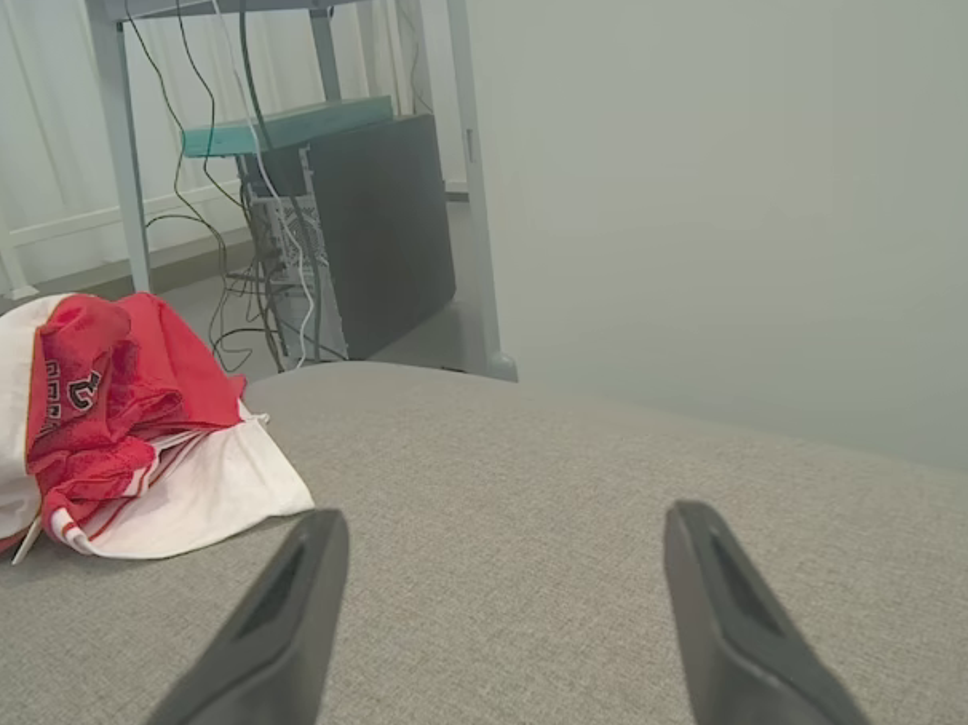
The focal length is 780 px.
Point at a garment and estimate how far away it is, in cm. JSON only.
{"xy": [93, 441], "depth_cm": 40.9}
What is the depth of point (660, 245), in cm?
78.9
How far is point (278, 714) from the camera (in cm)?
7.9
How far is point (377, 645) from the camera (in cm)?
31.1
